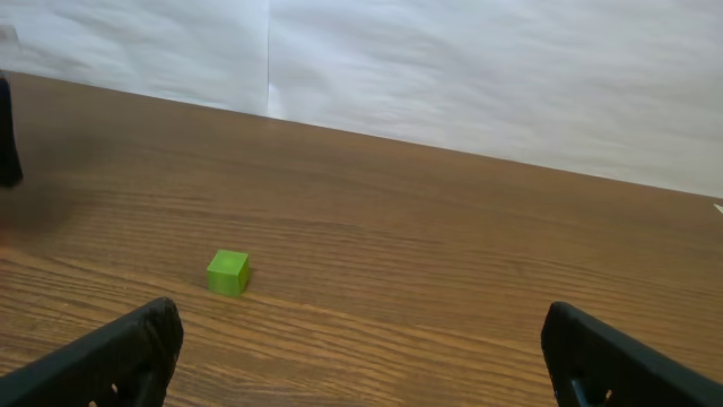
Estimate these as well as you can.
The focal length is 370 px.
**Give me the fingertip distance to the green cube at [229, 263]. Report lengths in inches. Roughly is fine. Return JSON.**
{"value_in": 9}

